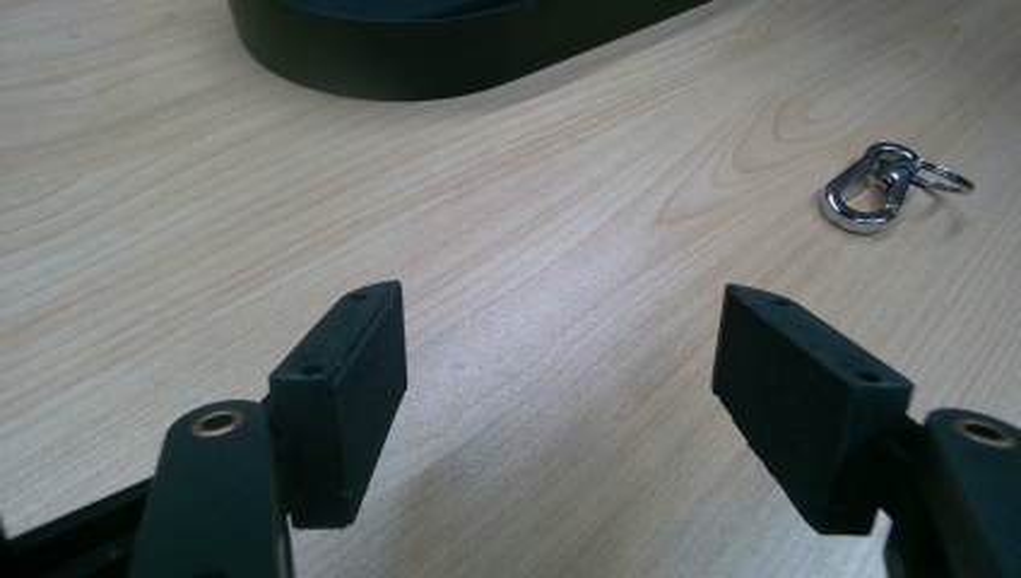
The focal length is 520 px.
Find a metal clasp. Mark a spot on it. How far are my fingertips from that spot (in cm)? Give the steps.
Where the fingertips would meet: at (555, 324), depth ≈ 11.4 cm
Metal clasp: at (892, 162), depth ≈ 18.8 cm
Ahead = object depth − fingertip depth = 18.8 − 11.4 = 7.4 cm
Right of the fingertips ≈ 12.9 cm
Down from the fingertips ≈ -5.4 cm
Straight-line distance = √(ahead² + right² + down²) = √(7.4² + 12.9² + (-5.4)²) = 15.8 cm
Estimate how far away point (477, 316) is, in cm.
14.6
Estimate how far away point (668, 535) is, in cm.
11.4
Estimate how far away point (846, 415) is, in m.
0.07
